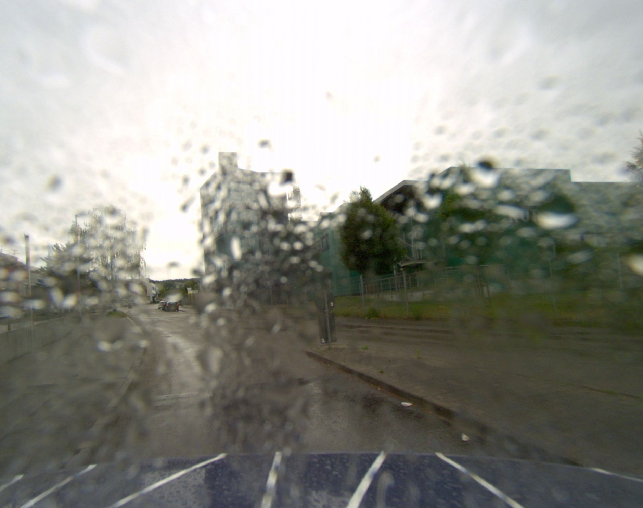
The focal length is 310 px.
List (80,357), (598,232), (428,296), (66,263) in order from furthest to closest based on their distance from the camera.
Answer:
(66,263) > (598,232) > (428,296) > (80,357)

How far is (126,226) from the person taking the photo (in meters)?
36.8

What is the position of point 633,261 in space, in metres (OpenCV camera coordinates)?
(9.68, 0.36, 11.36)

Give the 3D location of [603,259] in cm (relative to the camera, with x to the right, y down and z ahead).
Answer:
(1592, 53, 2049)

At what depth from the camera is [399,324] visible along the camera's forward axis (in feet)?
45.1

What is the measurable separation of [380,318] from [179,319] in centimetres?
1712

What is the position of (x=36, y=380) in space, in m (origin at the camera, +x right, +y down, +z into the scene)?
(-5.51, 2.39, 5.04)

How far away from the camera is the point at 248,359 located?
7.51m

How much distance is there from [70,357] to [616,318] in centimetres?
1562

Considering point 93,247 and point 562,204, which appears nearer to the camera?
point 562,204

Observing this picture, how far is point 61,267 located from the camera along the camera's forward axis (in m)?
30.2

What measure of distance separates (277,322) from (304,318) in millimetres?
1726

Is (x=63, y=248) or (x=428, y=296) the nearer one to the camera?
(x=428, y=296)

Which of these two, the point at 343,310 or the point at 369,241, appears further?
the point at 369,241

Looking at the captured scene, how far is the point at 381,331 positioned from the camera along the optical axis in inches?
487

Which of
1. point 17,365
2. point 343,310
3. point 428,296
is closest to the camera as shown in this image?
point 17,365

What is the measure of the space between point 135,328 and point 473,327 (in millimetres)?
17060

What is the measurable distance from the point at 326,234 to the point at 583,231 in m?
19.1

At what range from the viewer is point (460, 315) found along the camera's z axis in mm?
13970

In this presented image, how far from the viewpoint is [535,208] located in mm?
20562

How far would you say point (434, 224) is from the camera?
25.2 metres

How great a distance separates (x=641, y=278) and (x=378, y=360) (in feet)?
33.4

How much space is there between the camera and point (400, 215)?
29.1 metres
